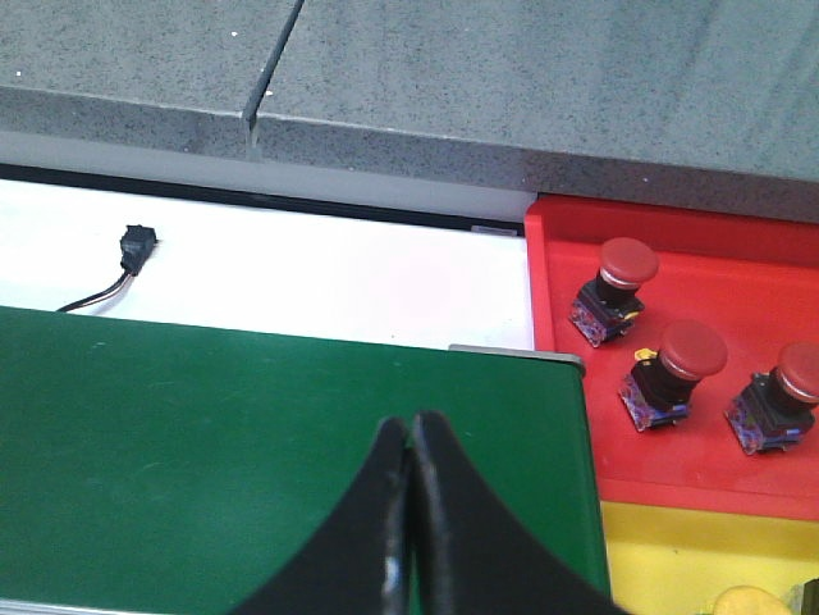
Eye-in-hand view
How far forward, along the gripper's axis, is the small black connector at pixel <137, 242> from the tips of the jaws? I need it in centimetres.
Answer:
About 36.2 centimetres, forward only.
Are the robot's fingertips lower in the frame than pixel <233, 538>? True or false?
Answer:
False.
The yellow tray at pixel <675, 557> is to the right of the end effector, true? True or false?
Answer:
True
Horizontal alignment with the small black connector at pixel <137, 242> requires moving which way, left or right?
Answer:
Left, as far as I can tell.
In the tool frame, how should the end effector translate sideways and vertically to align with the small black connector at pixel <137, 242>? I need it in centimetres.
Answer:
You'd move 20.3 centimetres to the left and 6.0 centimetres down.
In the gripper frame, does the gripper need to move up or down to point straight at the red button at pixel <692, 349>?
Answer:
For pointing at the red button at pixel <692, 349>, the required vertical shift in the gripper frame is down.
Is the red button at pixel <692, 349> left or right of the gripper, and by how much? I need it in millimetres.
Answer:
That's 162 millimetres to the right.
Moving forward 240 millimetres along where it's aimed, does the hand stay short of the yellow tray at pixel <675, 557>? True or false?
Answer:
False
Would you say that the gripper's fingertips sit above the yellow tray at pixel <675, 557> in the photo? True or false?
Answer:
True.
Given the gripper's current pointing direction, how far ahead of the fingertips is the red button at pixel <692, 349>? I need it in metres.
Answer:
Approx. 0.226 metres.
